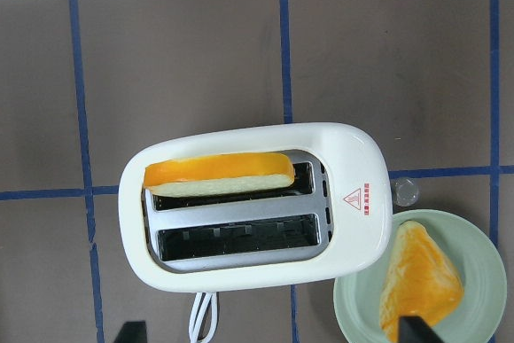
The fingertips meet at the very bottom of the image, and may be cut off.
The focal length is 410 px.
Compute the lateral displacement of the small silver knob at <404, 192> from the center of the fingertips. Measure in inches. I'd say 7.3in to the right.
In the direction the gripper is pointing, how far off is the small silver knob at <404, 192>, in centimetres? Approx. 33.8cm.
